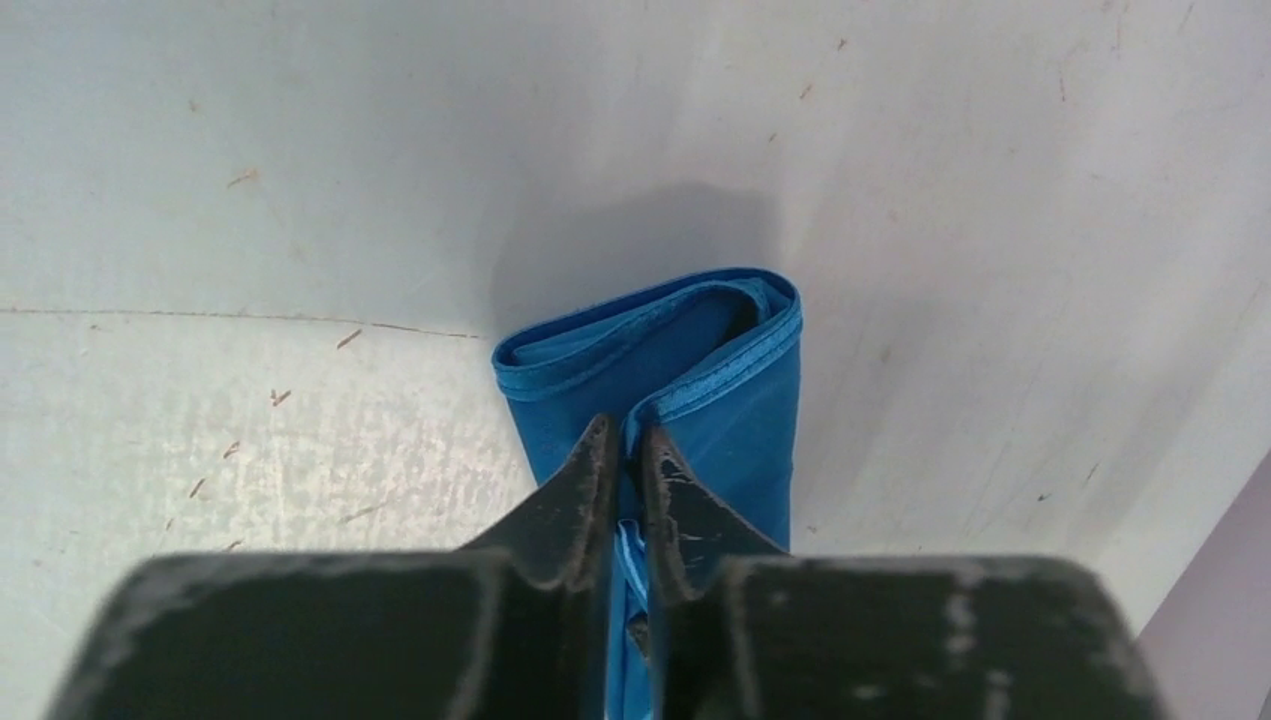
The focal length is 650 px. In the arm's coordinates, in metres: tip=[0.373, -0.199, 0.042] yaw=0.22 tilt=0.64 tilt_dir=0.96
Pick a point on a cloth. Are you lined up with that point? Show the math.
Cloth: at (673, 359)
Spot straight below the gripper: (576, 382)
Offset right in the picture ≈ 0.015 m
Offset up in the picture ≈ 0.014 m
Picture right, in the arm's axes = (cos(yaw), sin(yaw)) = (cos(0.22), sin(0.22)) = (0.976, 0.218)
Picture up, in the arm's axes = (-sin(yaw), cos(yaw)) = (-0.218, 0.976)
Move = offset right · picture right + offset up · picture up = 0.015 · (0.976, 0.218) + 0.014 · (-0.218, 0.976) = (0.012, 0.017) m
Goal = tip + move = (0.373, -0.199) + (0.012, 0.017) = (0.385, -0.182) m
Distance to move = √(0.012² + 0.017²) = 0.021 m
Lined up (within 0.02 m)? 0.021 ≥ 0.02, so no
